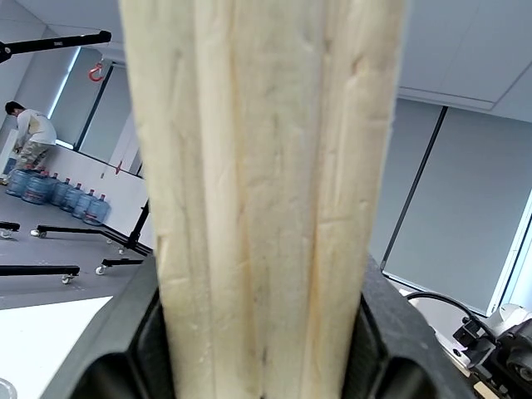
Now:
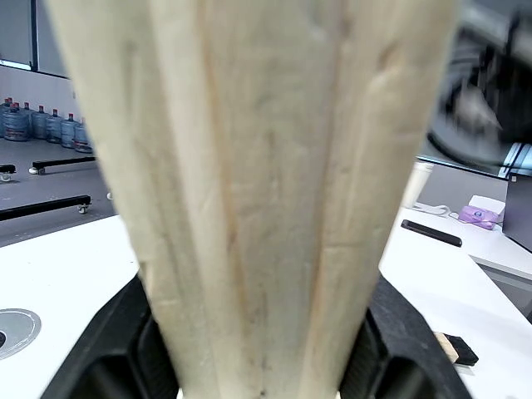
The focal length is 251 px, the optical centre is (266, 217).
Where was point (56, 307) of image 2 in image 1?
[34, 385]
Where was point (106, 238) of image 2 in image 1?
hidden
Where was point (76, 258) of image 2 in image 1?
[64, 338]
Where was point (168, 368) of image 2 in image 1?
on the gripper
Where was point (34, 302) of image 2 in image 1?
[16, 375]
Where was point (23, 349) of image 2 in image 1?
out of view
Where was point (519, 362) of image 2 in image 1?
out of view
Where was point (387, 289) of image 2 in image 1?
on the gripper
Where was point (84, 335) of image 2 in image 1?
on the gripper
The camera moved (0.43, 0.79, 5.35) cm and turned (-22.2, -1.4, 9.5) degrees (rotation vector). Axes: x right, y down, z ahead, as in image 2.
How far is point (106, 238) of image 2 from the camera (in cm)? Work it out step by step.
In image 1: hidden, so can't triangulate
Depth by eye ≈ 37.3 cm
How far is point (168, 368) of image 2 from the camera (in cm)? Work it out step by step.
In image 1: it moves with the camera, so can't triangulate
Depth by eye ≈ 5.9 cm
